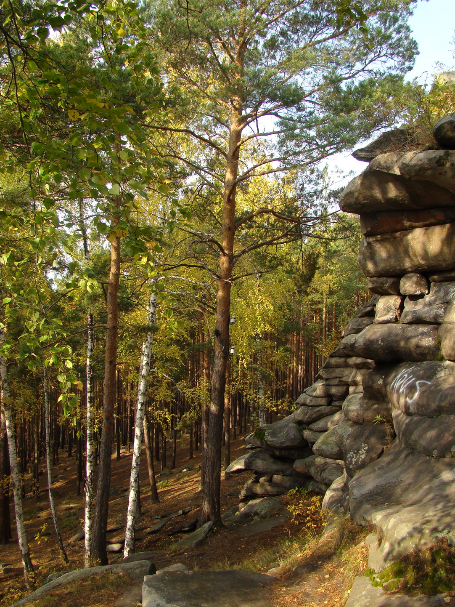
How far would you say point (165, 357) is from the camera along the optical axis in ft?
58.8

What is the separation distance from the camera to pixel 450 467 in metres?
5.58

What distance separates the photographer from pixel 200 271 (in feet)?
56.5

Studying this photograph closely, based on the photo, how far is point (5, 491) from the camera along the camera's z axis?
17.7m

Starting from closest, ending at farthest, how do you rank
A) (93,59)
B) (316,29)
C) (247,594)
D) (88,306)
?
(247,594) → (93,59) → (316,29) → (88,306)

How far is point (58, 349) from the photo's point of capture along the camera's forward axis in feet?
9.61

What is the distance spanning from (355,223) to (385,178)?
10.4ft

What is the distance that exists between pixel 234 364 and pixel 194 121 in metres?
12.7

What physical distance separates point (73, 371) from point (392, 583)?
3771mm

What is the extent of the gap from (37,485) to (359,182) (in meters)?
24.1

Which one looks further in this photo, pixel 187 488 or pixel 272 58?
pixel 187 488

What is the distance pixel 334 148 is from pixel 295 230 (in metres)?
2.28

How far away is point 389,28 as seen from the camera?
8995 mm

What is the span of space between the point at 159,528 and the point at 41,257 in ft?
47.5

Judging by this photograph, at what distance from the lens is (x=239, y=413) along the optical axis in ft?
105

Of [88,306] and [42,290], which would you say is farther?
[88,306]

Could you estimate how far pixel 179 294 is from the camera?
38.5 ft

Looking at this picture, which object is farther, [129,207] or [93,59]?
[93,59]

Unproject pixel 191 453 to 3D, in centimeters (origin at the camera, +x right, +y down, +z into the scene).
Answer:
(-223, 943, 2753)

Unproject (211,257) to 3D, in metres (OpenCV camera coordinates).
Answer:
(-0.51, -1.44, 13.63)

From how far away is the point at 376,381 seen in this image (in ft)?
29.1

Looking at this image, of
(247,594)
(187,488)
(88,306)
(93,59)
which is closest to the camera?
(247,594)

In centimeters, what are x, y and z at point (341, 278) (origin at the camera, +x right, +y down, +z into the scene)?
(682, -150, 2604)
